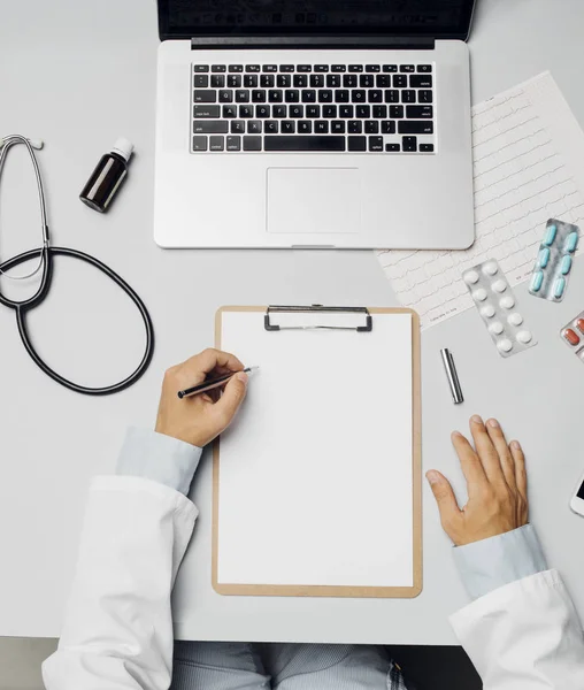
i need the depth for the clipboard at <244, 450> 44.8 in
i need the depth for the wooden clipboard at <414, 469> 44.8 in
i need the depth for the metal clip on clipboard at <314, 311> 45.3 in
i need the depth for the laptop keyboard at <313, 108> 46.0 in
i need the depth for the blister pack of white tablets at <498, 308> 46.0 in
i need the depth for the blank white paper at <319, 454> 44.7 in
